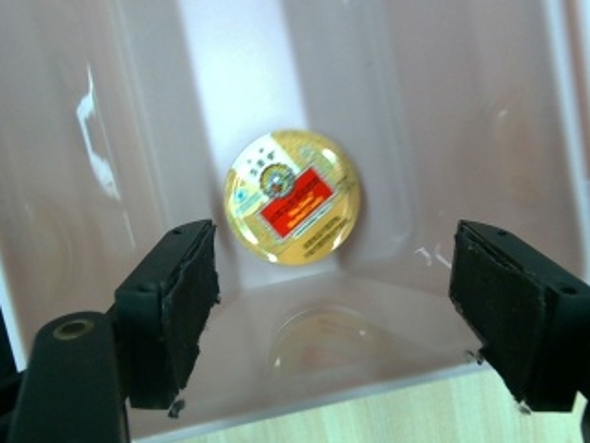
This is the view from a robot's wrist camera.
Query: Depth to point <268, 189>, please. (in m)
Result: Its depth is about 0.202 m.
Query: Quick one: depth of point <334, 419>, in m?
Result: It's about 0.243 m away.
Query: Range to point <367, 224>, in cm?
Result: The depth is 22.9 cm.
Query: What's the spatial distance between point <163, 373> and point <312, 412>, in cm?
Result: I get 19.5 cm.
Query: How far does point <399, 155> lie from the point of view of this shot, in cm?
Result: 22.5 cm or so.
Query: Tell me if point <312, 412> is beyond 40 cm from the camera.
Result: nope
